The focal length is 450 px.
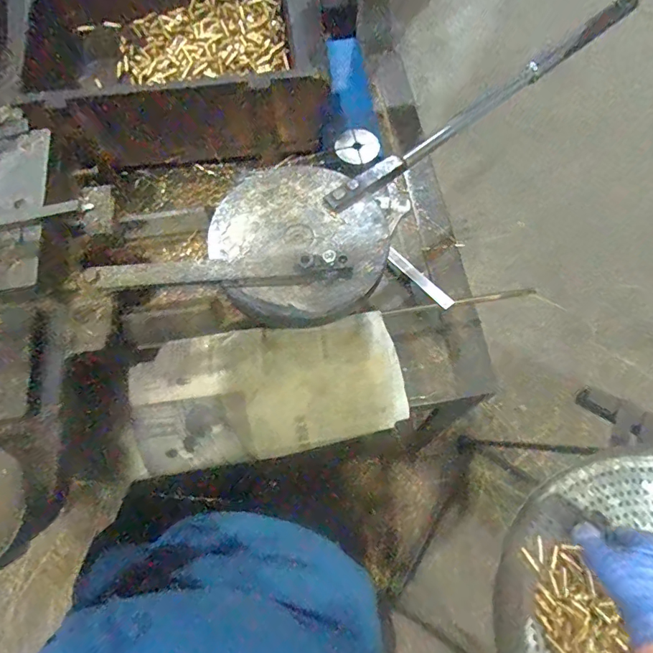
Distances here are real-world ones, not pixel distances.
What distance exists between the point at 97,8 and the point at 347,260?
611mm

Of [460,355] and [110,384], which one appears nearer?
[110,384]

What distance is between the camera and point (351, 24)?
29.20 inches

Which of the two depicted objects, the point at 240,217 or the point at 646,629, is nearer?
the point at 646,629

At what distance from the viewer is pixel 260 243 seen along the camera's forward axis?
481 millimetres

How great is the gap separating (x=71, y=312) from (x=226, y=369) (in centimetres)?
17.3

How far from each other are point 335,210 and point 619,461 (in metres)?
0.452

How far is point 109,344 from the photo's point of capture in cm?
45.1

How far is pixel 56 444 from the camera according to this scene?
46.3cm

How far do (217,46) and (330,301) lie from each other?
0.513m

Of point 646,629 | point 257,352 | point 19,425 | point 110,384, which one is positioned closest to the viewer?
point 646,629

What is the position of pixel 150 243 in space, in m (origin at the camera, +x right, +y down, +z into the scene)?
(-0.203, -0.095, 0.519)

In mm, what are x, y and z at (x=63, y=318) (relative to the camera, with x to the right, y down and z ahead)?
(-257, -7, 441)

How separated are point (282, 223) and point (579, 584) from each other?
1.676ft

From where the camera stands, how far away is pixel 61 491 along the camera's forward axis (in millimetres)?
478

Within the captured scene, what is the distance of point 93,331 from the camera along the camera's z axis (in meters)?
0.442

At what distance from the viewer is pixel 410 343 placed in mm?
590

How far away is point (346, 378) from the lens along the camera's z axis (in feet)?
1.739

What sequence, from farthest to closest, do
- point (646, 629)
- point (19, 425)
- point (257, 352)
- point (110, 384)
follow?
1. point (257, 352)
2. point (110, 384)
3. point (19, 425)
4. point (646, 629)

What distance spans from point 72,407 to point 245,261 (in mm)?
234

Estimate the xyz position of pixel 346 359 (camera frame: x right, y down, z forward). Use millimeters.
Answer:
(24, 38, 530)

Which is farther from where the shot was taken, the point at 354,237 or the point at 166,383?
the point at 166,383

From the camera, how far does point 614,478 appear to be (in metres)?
0.539
